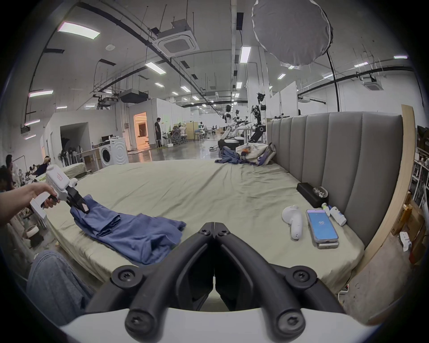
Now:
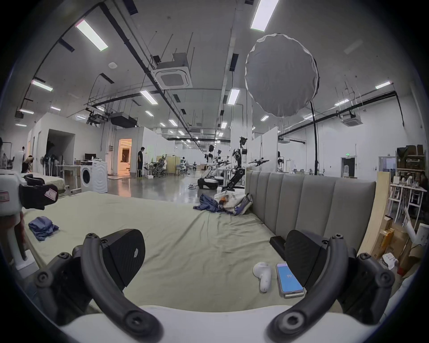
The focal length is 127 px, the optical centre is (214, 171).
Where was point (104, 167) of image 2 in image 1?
[122, 143]
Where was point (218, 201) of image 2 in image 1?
[240, 153]
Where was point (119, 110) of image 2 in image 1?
[128, 88]
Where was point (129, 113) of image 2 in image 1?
[138, 88]
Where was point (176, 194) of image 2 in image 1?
[198, 157]
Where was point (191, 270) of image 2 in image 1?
[214, 216]
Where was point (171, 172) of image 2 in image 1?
[190, 138]
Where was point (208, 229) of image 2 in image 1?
[232, 177]
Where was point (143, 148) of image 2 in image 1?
[158, 119]
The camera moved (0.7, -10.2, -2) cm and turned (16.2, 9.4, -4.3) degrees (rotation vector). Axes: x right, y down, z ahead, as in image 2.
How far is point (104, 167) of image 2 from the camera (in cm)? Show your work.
Match in image 1: (122, 143)
Lens distortion: too large to triangulate
Estimated depth ≈ 248.0 cm
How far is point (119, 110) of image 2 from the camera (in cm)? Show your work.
Match in image 1: (128, 88)
Lens distortion: too large to triangulate
Estimated depth ≈ 553.2 cm
